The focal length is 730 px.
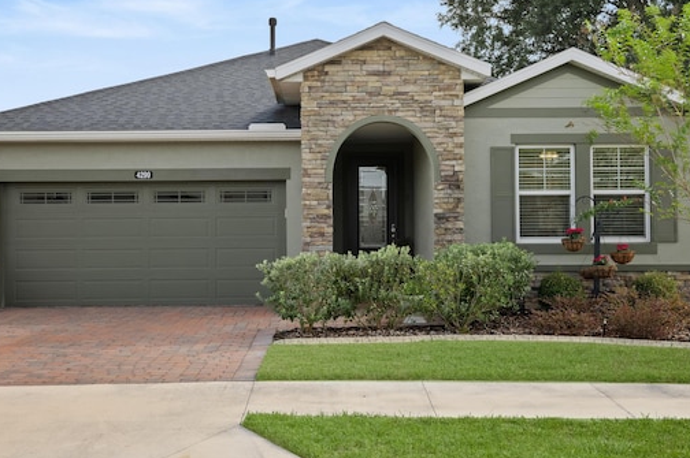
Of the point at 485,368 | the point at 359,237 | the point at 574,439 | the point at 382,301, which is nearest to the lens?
the point at 574,439

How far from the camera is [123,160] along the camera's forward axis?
13.2m

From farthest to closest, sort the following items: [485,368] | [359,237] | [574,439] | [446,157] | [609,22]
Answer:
1. [609,22]
2. [359,237]
3. [446,157]
4. [485,368]
5. [574,439]

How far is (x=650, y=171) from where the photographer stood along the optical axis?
41.1 feet

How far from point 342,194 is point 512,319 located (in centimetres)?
618

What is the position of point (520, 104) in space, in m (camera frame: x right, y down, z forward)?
(3.02, -2.14, 12.57)

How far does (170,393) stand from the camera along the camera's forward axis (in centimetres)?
671

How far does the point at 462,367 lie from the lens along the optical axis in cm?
761

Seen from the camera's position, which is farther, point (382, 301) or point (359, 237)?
point (359, 237)

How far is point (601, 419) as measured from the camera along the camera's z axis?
5.81 meters

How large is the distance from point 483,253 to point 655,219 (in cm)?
383

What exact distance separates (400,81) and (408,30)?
0.83m

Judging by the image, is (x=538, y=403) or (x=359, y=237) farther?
(x=359, y=237)

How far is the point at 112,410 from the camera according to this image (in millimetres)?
6110

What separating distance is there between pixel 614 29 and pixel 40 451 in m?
8.90

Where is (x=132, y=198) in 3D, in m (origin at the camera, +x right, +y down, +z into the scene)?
(-3.92, -0.55, 13.41)

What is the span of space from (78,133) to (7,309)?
3.41 metres

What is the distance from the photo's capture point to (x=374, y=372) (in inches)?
290

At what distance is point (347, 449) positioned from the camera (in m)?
5.05

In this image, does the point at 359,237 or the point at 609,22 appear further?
the point at 609,22

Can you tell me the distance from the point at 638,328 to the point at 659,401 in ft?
10.5

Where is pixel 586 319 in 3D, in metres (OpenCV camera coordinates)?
(3.20, 1.19, 9.79)

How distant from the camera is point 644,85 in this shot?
34.5ft
